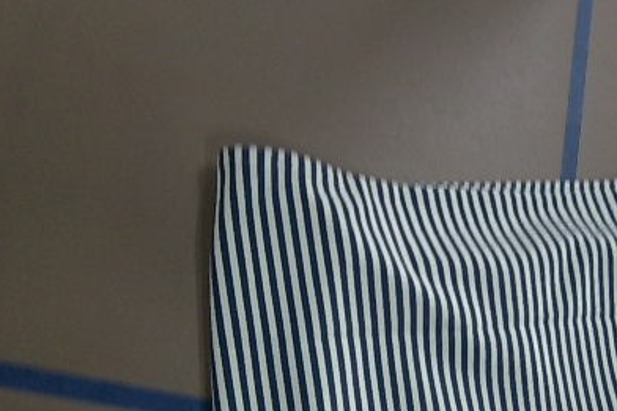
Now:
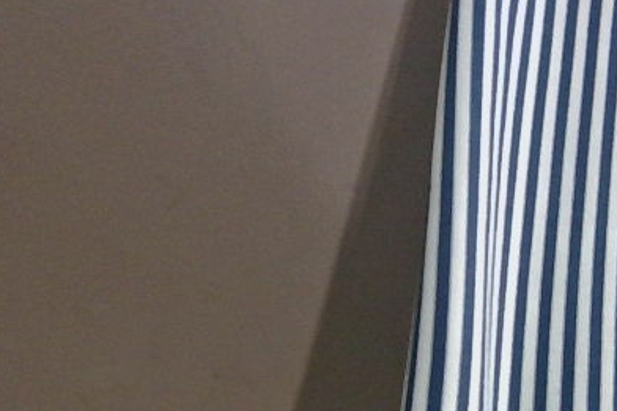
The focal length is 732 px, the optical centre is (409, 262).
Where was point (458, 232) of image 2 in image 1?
out of view
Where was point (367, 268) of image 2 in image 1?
out of view
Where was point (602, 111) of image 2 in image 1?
out of view
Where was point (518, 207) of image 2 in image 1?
out of view
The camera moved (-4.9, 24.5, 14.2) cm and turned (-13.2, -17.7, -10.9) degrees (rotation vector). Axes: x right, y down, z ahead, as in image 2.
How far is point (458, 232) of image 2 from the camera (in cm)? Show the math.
Same point in image 1: out of view, so can't triangulate
Depth ≈ 16.7 cm
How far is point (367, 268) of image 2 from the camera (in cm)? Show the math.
Same point in image 1: out of view, so can't triangulate
Depth ≈ 18.9 cm
